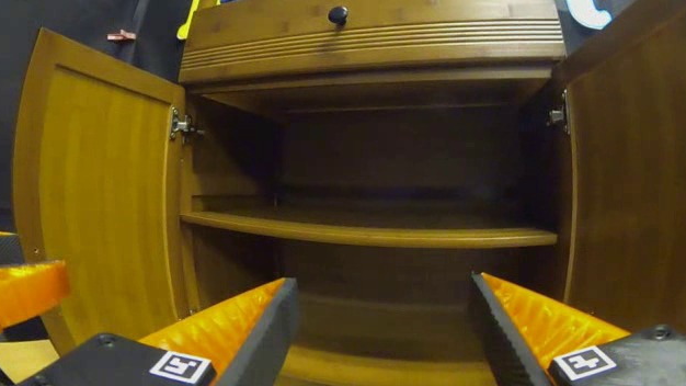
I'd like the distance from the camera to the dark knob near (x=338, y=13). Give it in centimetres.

About 40.7 cm.

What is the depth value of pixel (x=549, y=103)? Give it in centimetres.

About 36.9 cm.

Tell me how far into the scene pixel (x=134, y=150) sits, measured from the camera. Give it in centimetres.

About 39.2 cm.

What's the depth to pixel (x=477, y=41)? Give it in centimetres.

About 37.1 cm.

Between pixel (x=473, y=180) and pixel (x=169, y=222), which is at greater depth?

Pixel (x=473, y=180).

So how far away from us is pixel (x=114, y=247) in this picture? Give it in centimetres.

About 37.3 cm.

